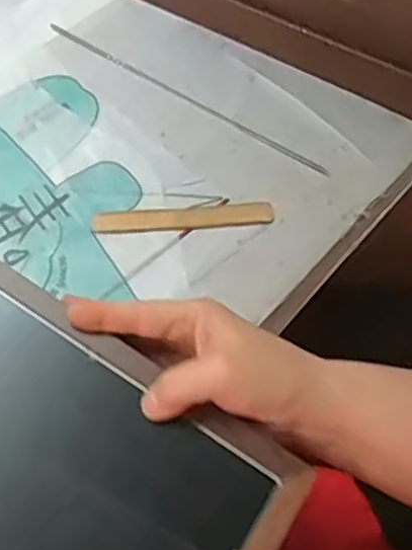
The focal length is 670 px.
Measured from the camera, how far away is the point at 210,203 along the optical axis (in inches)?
21.66

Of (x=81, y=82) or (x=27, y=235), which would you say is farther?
(x=81, y=82)

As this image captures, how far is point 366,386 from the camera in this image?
38.4cm

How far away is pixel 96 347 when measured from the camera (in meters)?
0.38

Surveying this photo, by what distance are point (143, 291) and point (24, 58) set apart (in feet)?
0.96

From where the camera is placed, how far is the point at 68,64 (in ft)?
2.09

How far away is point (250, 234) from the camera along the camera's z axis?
537 mm

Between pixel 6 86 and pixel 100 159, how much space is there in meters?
0.14

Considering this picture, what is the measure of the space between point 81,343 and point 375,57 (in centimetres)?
37.3

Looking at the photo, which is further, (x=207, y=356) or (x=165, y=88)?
(x=165, y=88)

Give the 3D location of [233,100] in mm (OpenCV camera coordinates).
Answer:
(25, -161, 610)

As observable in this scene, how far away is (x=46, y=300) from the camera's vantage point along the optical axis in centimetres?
39.3

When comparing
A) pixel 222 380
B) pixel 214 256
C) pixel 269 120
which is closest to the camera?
pixel 222 380

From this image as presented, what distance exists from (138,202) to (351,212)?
0.576 feet

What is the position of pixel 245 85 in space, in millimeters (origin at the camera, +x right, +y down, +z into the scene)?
(37, -179, 621)

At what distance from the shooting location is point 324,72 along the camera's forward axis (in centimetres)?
62.2

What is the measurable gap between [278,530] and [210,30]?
48.4cm

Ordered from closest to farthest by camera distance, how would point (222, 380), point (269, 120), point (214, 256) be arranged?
point (222, 380), point (214, 256), point (269, 120)

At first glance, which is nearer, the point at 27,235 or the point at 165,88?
the point at 27,235

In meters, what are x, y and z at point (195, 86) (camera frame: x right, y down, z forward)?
(-0.010, -0.179, 0.623)

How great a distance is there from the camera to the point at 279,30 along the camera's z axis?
61.6 centimetres

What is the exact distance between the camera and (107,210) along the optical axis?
0.55m

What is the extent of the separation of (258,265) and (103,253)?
0.12 m
